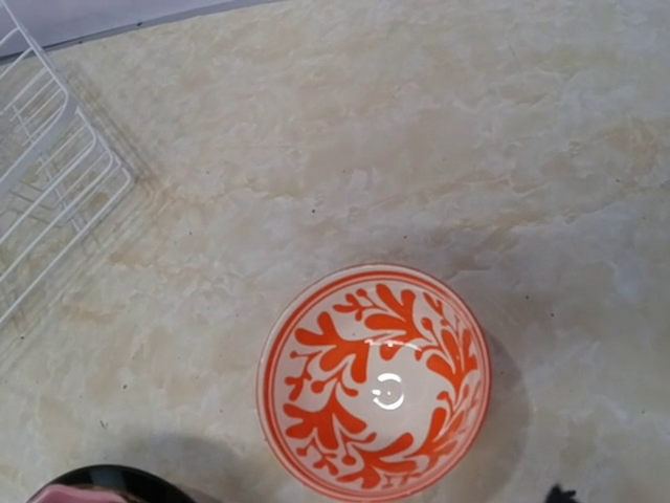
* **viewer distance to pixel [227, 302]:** 36.2 cm
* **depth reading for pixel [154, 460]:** 33.1 cm
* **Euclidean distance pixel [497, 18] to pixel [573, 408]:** 29.0 cm
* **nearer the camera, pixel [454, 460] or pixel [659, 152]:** Pixel [454, 460]
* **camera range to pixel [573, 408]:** 25.9 cm
